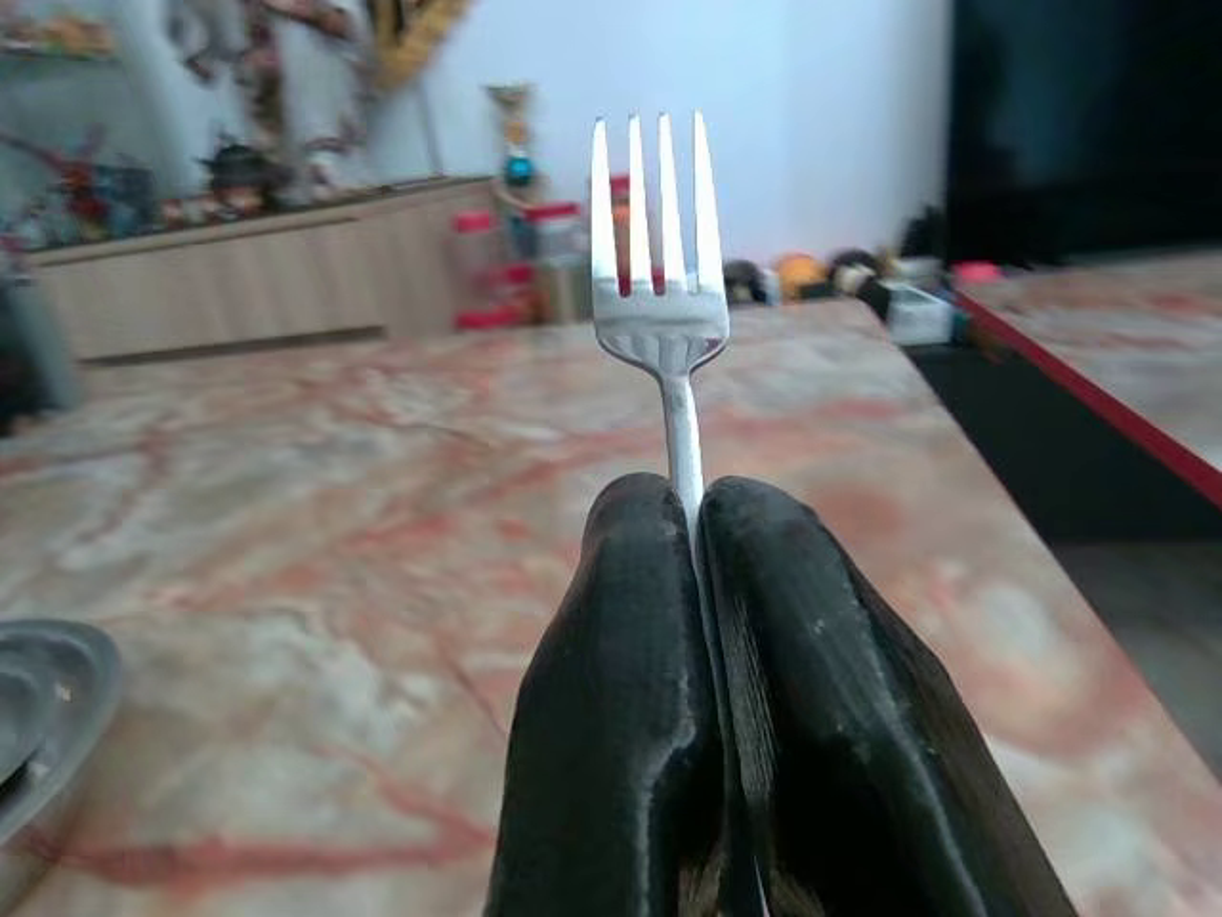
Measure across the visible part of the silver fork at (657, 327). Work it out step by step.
Real span ≈ 2.2 cm
Edge pixels: (596, 334), (729, 320)
Span in pixels = √((729 - 596)² + (334 - 320)²) = 134 px
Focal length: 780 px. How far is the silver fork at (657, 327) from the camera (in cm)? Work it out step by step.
Distance = focal length × real span / span in pixels = 780 × 2.2 / 134 = 12.8 cm
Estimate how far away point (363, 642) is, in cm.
32.8
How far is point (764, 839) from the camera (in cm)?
6.4
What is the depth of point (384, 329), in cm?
103.2
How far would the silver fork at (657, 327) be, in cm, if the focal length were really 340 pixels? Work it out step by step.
Distance = focal length × real span / span in pixels = 340 × 2.2 / 134 = 5.6 cm
